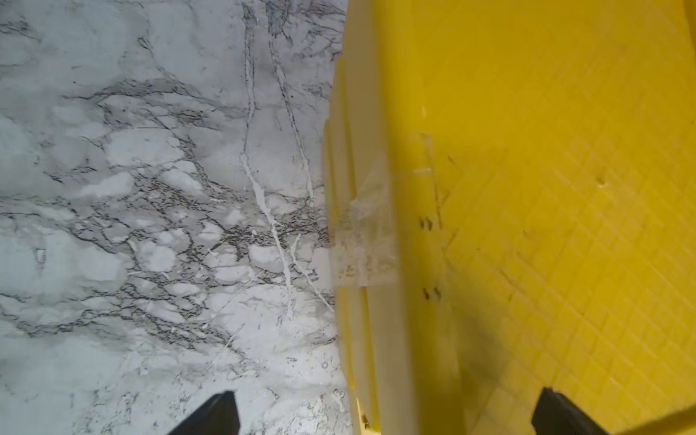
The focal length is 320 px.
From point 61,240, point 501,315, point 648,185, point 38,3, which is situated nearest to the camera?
point 501,315

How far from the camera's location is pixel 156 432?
0.27m

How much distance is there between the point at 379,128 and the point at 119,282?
27.4cm

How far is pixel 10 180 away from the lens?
0.29m

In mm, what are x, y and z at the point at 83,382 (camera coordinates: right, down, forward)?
(-204, 121, 270)

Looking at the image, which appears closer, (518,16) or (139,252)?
(518,16)

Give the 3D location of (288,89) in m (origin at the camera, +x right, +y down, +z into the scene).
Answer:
(-0.059, -0.123, 0.341)

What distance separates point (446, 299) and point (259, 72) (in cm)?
31.3

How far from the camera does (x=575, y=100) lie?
0.414 ft

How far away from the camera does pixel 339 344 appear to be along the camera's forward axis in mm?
290

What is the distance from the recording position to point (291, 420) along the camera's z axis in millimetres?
286

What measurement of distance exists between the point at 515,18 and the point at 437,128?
2.44 inches

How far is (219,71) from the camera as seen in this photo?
1.090ft

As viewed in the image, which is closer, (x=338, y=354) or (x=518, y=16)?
(x=518, y=16)

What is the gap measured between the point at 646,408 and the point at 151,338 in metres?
0.33

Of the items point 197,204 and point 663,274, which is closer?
point 663,274

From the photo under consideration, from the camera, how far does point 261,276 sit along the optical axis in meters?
0.30

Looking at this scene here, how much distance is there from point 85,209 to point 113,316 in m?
0.09

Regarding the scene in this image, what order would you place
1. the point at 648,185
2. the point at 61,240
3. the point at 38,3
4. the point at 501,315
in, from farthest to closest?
the point at 38,3 → the point at 61,240 → the point at 648,185 → the point at 501,315

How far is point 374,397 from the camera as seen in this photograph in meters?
0.16

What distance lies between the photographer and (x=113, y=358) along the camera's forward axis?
275 millimetres

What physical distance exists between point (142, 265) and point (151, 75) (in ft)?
0.54

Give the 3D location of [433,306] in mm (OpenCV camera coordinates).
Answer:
(28, 27, 98)
